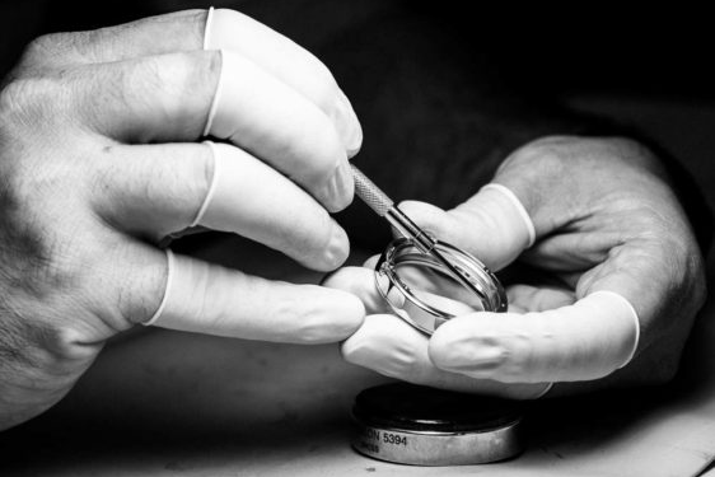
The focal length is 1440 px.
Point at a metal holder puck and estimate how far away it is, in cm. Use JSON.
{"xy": [434, 426], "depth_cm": 43.8}
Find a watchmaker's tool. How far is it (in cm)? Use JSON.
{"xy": [426, 270], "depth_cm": 46.2}
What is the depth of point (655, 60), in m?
0.630
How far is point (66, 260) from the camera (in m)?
0.409
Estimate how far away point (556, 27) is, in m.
0.652
